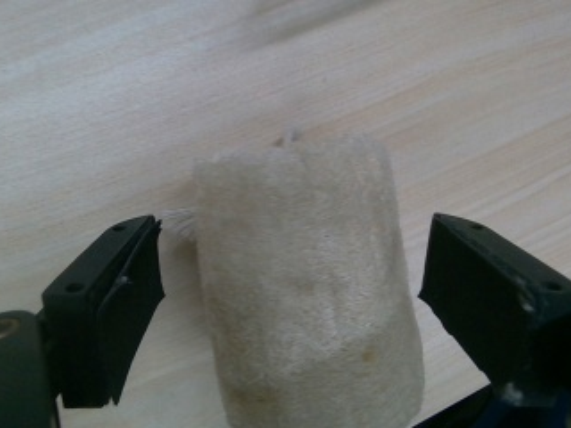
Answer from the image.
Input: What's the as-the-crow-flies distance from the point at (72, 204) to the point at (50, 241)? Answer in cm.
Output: 1.6 centimetres.
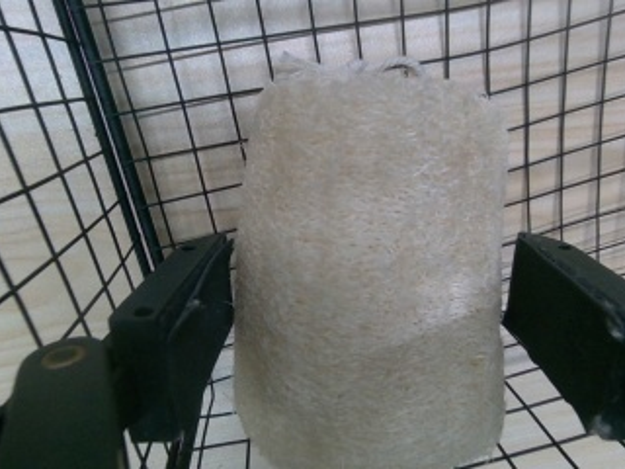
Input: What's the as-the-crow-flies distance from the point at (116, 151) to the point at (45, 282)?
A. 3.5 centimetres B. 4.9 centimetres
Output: B.
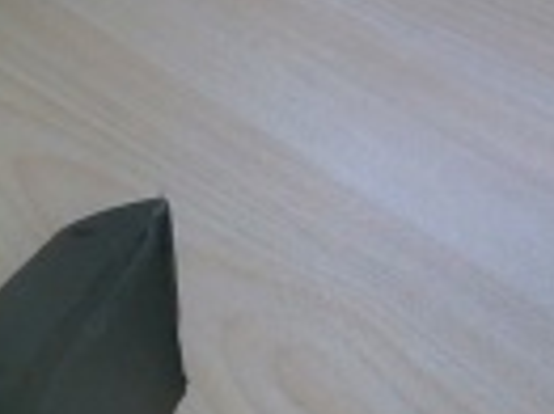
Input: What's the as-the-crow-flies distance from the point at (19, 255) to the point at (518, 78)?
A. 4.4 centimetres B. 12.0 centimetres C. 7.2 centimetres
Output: B.
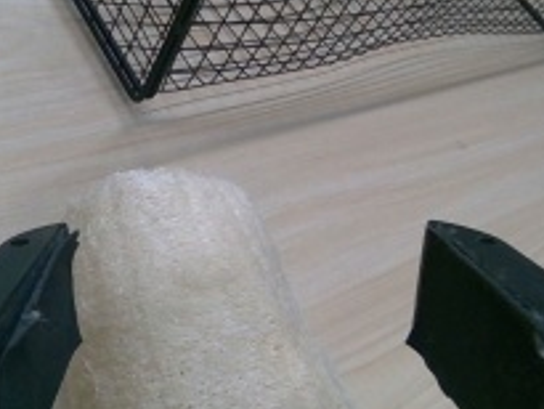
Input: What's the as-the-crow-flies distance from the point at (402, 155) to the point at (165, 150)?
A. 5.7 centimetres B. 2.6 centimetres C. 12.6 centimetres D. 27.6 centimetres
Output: C.
